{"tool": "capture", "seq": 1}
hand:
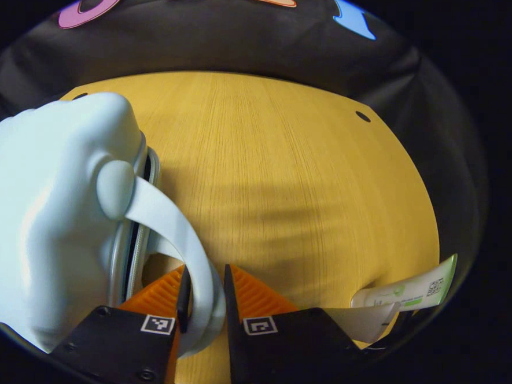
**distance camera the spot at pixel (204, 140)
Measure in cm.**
About 25.1 centimeters.

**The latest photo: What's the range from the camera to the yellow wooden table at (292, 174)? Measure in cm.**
About 25.1 centimeters.

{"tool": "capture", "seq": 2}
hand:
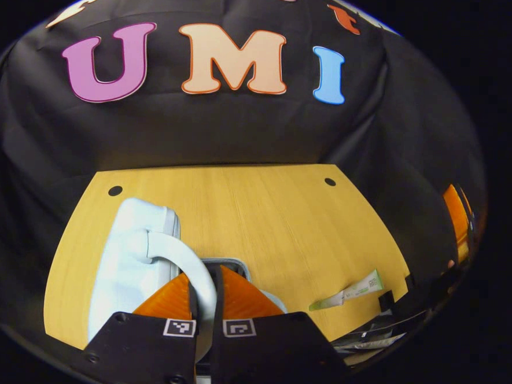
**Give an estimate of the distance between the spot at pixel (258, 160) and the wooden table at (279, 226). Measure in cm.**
About 32.8 centimeters.

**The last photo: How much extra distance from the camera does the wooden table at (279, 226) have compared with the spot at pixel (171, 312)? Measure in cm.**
About 43.8 centimeters.

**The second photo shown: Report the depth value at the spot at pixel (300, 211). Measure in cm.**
About 57.1 centimeters.

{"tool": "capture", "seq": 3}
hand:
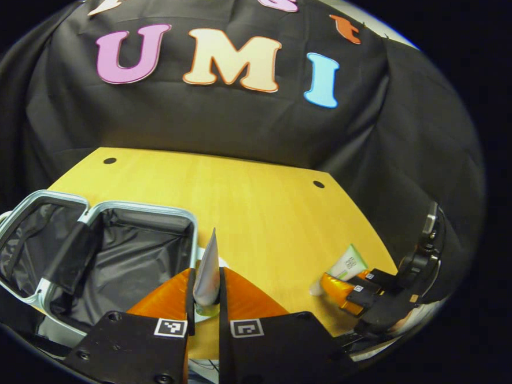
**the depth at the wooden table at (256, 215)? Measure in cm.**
About 48.0 centimeters.

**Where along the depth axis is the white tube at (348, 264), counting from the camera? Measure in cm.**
About 23.7 centimeters.

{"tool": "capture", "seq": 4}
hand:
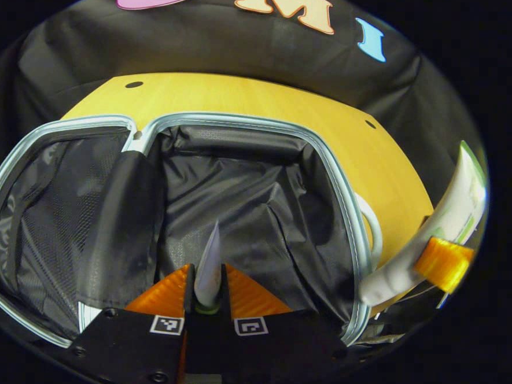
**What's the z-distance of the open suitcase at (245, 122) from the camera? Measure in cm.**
About 21.0 centimeters.

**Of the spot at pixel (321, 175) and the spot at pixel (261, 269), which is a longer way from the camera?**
The spot at pixel (321, 175).

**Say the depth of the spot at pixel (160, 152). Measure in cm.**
About 19.3 centimeters.

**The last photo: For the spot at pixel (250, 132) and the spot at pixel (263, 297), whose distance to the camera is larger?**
The spot at pixel (250, 132).

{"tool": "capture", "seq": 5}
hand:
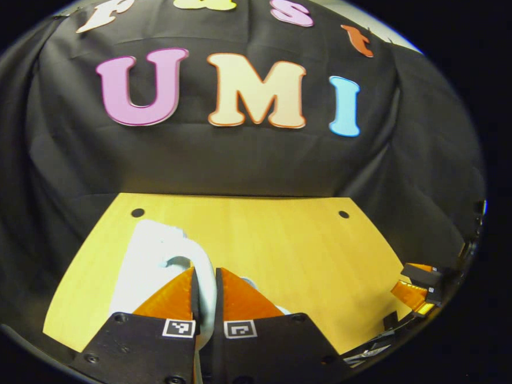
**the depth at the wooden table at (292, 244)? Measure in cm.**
About 54.5 centimeters.

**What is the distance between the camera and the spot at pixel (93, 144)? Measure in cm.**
About 45.5 centimeters.

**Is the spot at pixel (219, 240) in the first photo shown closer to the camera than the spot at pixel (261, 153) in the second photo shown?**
Yes.

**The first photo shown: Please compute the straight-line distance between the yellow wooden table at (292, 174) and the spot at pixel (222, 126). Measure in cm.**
About 14.0 centimeters.

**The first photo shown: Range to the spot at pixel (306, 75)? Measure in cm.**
About 44.3 centimeters.

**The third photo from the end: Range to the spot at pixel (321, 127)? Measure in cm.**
About 71.1 centimeters.

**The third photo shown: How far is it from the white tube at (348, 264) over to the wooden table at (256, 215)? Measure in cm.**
About 28.6 centimeters.

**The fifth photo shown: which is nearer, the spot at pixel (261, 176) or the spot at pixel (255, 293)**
The spot at pixel (255, 293).

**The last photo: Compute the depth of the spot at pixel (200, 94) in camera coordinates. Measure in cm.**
About 46.8 centimeters.

